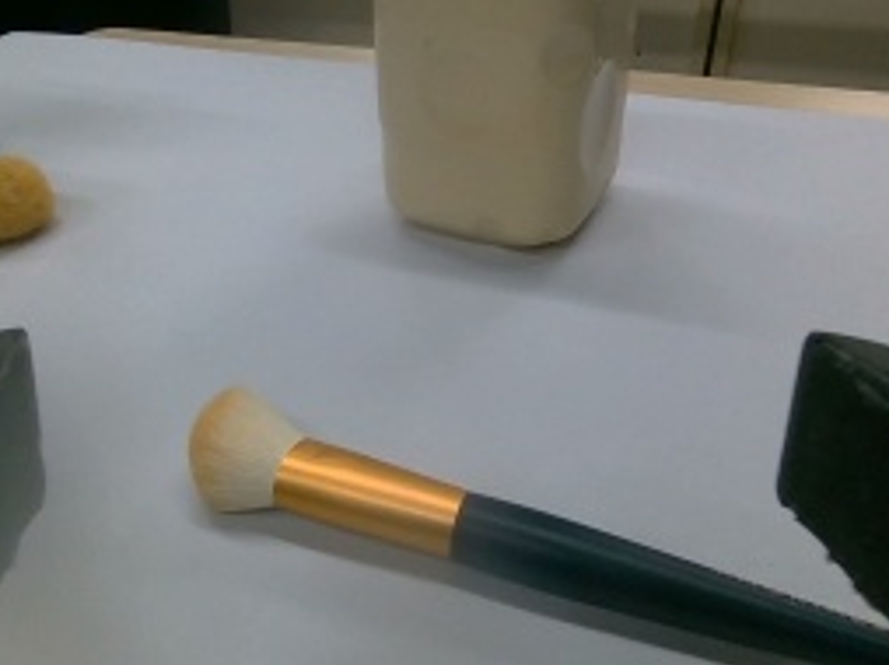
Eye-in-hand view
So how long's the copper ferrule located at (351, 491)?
4.4 centimeters

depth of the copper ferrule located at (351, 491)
18.6 centimeters

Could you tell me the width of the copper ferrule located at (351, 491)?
1.7 centimeters

